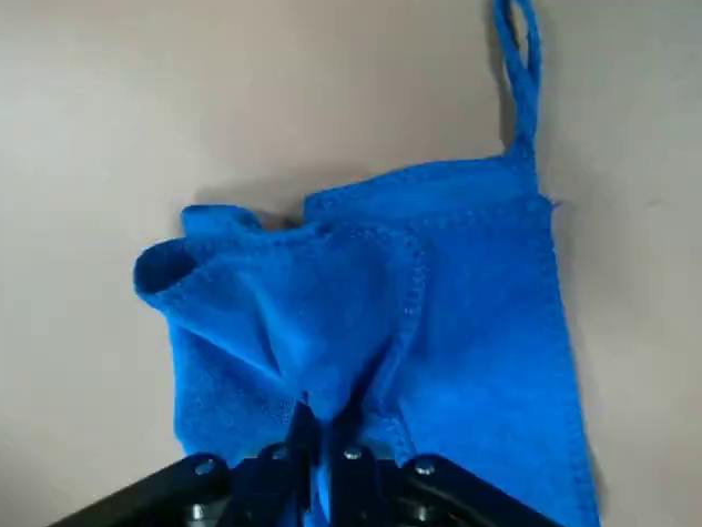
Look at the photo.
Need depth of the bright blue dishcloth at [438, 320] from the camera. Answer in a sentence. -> It's 146 mm away.
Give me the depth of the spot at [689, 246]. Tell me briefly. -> 126 mm.
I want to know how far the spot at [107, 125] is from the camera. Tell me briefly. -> Estimated at 151 mm.
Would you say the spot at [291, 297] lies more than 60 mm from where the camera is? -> yes
